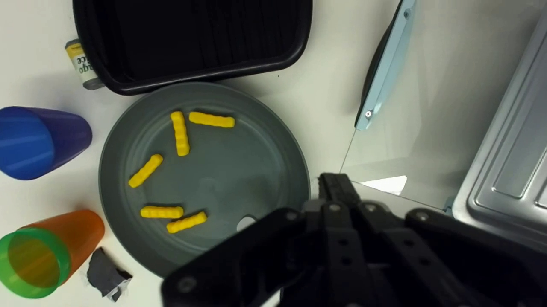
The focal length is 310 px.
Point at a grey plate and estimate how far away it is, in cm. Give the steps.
Location: (222, 170)
Edge pixels: (104, 212), (282, 121)
Size in the image = √((282 - 104)² + (212 - 121)²) = 200 px
Real size ≈ 24.5 cm
Depth = focal length · real size / size in the image = 310 · 24.5 / 200 = 38.0 cm
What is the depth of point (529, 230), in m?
0.275
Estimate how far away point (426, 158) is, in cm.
37.1
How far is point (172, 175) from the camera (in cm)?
39.6
